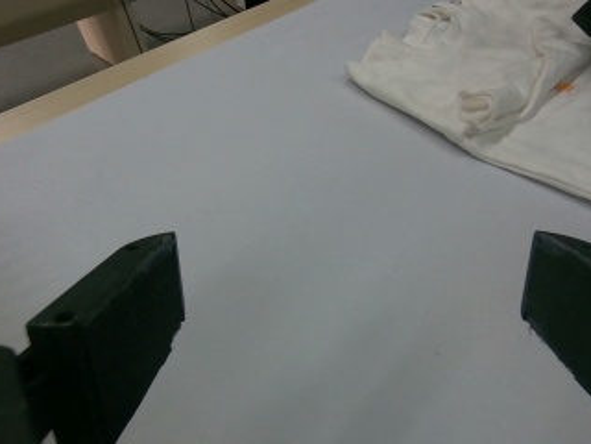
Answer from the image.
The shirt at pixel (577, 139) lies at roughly 27 centimeters from the camera.
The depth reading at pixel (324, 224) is 25 centimeters.
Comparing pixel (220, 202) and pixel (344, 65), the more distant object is pixel (344, 65).
